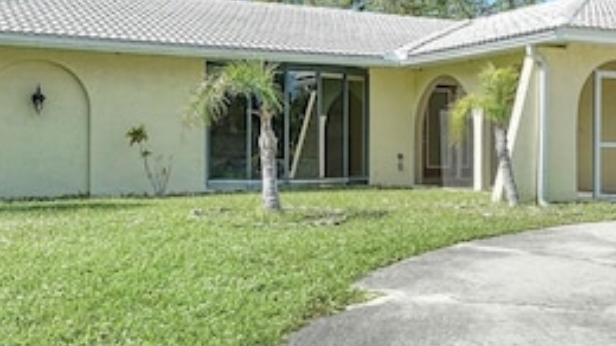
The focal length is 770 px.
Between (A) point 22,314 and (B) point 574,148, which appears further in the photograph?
(B) point 574,148

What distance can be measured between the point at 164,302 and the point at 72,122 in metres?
9.63

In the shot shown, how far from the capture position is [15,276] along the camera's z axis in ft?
22.4

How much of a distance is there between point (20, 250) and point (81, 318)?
116 inches

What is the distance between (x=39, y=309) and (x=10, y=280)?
3.64ft

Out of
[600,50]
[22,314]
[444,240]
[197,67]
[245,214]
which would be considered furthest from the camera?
[197,67]

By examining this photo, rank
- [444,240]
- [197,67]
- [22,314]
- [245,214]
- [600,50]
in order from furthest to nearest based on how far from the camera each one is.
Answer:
1. [197,67]
2. [600,50]
3. [245,214]
4. [444,240]
5. [22,314]

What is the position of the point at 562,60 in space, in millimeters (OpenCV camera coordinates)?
(4400, -1945, 12799)

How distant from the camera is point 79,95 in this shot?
14760 millimetres

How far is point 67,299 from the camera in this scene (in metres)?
5.97

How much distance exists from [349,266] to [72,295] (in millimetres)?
2308

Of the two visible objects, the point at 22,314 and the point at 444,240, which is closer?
the point at 22,314

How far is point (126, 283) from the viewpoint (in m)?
6.46

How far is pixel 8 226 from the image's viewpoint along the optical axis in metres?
9.96

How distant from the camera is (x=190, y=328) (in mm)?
5133

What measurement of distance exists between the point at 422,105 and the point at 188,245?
32.8 feet

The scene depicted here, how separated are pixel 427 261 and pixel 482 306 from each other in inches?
70.8

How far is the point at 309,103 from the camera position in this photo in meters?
16.3

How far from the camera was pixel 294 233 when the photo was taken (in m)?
8.94

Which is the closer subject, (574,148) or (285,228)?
(285,228)

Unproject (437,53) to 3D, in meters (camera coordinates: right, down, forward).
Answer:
(2.56, -2.37, 14.95)

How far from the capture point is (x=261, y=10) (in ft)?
63.1

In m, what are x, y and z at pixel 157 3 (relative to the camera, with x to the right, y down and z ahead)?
(-3.28, -3.80, 17.79)
